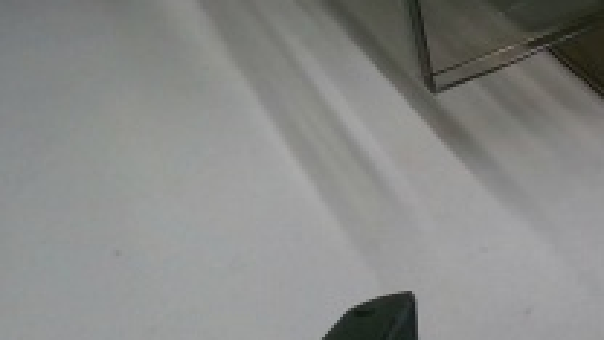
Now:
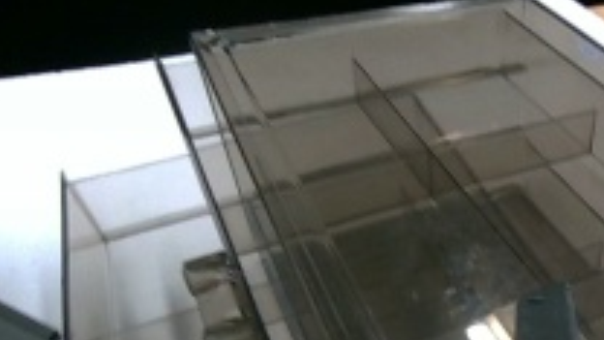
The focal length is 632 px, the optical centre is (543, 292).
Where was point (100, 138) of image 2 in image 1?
out of view
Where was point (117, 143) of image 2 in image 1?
out of view
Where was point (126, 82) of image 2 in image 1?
out of view
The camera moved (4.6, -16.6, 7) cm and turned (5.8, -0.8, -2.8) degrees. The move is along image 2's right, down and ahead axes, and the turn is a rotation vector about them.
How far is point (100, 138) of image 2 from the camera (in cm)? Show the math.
In image 1: out of view, so can't triangulate
Depth ≈ 34.4 cm
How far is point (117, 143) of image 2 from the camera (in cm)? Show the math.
In image 1: out of view, so can't triangulate
Depth ≈ 34.1 cm
